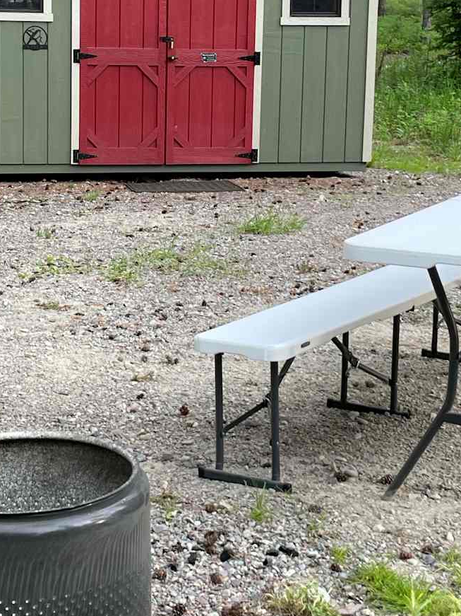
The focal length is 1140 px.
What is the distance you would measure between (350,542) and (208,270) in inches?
138

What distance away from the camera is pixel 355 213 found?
335 inches

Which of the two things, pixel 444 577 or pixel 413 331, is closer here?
pixel 444 577

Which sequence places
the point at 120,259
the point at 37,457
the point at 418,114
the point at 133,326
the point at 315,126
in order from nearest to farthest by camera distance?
the point at 37,457
the point at 133,326
the point at 120,259
the point at 315,126
the point at 418,114

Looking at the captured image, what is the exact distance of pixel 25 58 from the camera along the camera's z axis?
9.44 m

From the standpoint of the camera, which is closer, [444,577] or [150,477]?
[444,577]

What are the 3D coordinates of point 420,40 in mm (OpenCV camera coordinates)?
(3426, -4818, 20544)

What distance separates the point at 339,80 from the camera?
1017cm

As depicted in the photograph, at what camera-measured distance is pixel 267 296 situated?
603 centimetres

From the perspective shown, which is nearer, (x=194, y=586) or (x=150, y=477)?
(x=194, y=586)

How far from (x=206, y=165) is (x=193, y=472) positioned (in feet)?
21.6

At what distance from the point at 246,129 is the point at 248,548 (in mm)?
7223

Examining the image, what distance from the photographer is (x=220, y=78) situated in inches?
390

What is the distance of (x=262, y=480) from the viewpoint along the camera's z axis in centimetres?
363

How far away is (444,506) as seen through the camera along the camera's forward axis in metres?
3.55

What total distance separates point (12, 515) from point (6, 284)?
400 cm

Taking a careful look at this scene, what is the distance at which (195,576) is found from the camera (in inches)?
119

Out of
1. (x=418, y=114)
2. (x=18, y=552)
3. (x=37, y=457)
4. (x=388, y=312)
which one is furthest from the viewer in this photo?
(x=418, y=114)

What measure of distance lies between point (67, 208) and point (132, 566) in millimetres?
6319

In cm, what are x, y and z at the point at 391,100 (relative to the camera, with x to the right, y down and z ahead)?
(197, -254, 1400)

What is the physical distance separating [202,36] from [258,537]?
718cm

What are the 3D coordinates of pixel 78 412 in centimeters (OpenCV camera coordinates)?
(-57, 39, 427)

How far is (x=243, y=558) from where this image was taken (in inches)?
123
